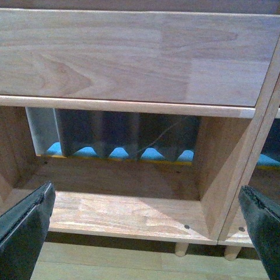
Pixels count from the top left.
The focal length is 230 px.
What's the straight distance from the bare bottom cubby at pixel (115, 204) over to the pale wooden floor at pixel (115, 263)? 0.166 m
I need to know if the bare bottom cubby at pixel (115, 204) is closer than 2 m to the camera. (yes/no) yes
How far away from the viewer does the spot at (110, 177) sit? 0.769 m
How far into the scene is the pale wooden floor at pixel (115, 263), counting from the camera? 0.647 m
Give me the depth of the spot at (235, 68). 0.353 m
